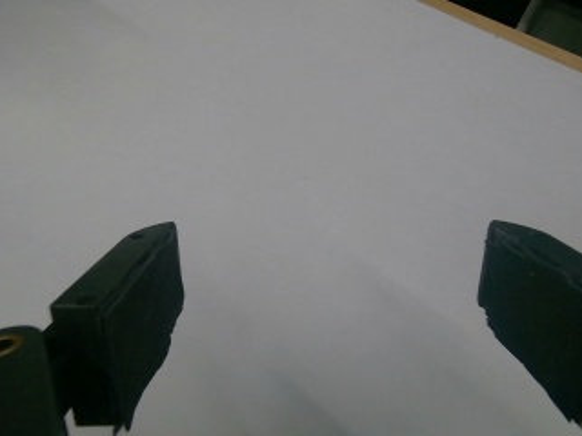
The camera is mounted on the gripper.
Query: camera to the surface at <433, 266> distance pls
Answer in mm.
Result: 192mm
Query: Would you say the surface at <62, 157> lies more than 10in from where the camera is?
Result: nope
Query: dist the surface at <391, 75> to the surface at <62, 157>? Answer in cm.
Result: 23.5cm
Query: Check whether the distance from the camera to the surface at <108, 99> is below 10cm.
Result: nope
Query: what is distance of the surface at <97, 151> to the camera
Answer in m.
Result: 0.208m
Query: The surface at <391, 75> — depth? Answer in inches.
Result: 12.0in
